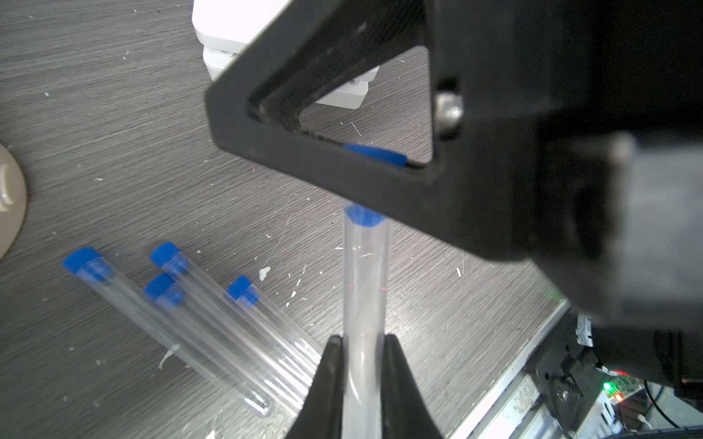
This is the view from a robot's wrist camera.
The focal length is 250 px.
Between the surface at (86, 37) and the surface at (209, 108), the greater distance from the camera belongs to the surface at (86, 37).
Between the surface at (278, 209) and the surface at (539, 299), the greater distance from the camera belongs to the surface at (539, 299).
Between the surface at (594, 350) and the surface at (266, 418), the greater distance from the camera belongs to the surface at (594, 350).
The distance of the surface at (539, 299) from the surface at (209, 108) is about 34.7 centimeters.
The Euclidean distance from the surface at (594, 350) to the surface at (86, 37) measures 53.2 centimeters.
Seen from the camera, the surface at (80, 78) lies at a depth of 18.2 centimeters.
